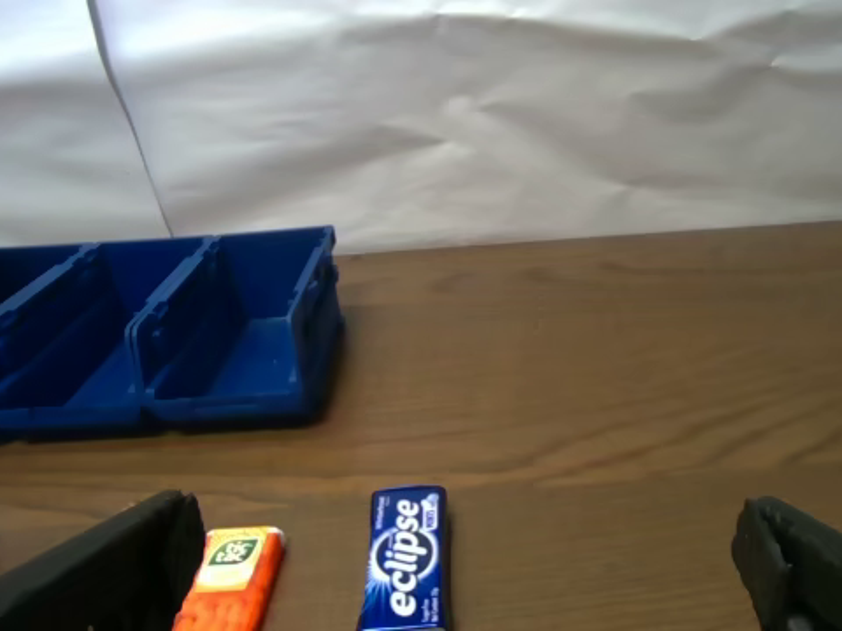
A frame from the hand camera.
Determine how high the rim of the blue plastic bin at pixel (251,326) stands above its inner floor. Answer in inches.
around 3 inches
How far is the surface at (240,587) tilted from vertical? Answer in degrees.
around 86 deg
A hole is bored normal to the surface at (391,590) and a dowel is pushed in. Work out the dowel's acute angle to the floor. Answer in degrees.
around 89 deg
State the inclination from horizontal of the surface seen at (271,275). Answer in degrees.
around 89 deg
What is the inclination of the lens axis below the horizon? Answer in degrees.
around 30 deg
